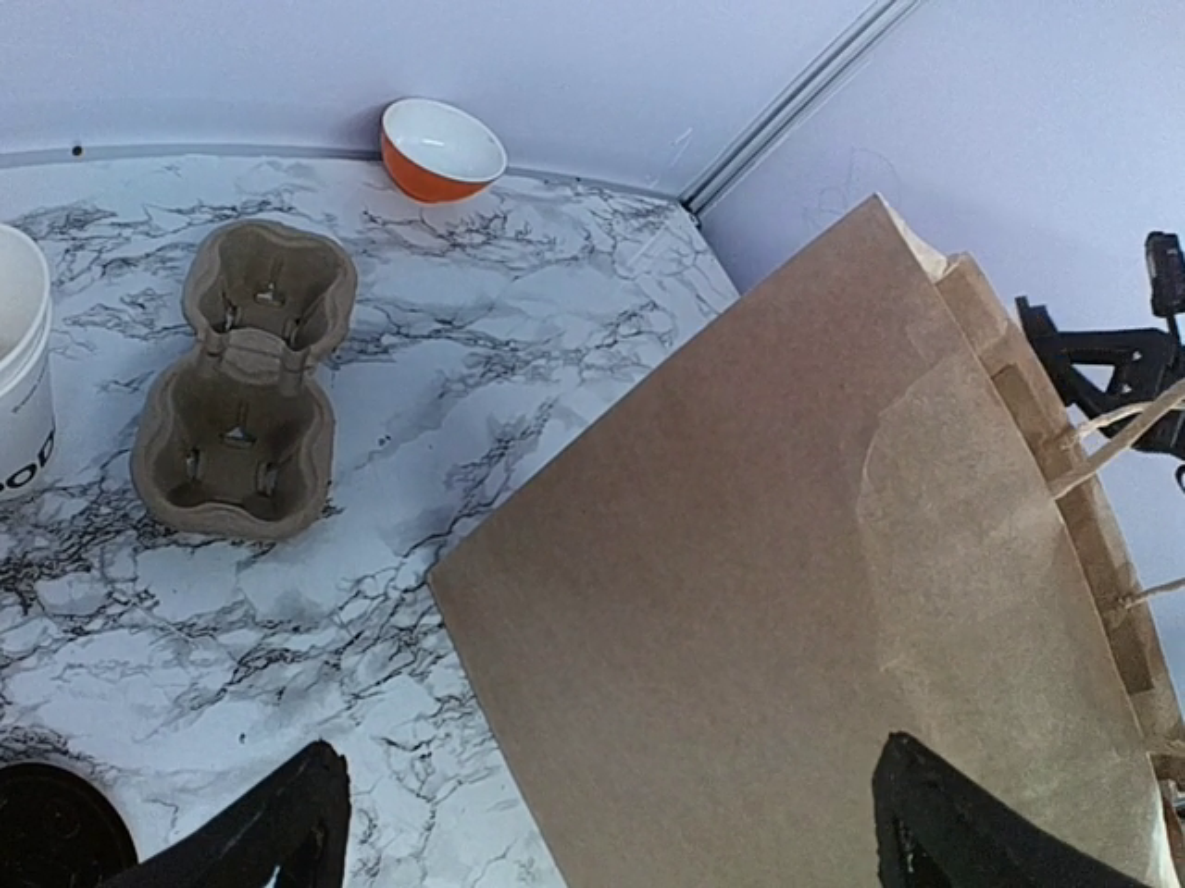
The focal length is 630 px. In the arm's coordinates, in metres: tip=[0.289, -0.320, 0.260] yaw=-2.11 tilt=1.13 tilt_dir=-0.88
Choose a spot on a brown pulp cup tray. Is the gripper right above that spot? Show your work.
Brown pulp cup tray: at (232, 454)
Where the gripper would land: (328, 791)
Offset right in the image: about -0.089 m
Offset up in the image: about 0.169 m
Image right, in the arm's axes = (cos(yaw), sin(yaw)) = (cos(-2.11), sin(-2.11)) = (-0.513, -0.858)
Image up, in the arm's axes = (-sin(yaw), cos(yaw)) = (0.858, -0.513)
Move = offset right * image right + offset up * image up = -0.089 * (-0.513, -0.858) + 0.169 * (0.858, -0.513) = (0.191, -0.010) m
New position = tip + move = (0.289, -0.320) + (0.191, -0.010) = (0.480, -0.330) m
Length of the move = sqrt(0.191^2 + (-0.010)^2) = 0.191 m
Lined up (within 0.02 m)? 0.191 >= 0.02, so no
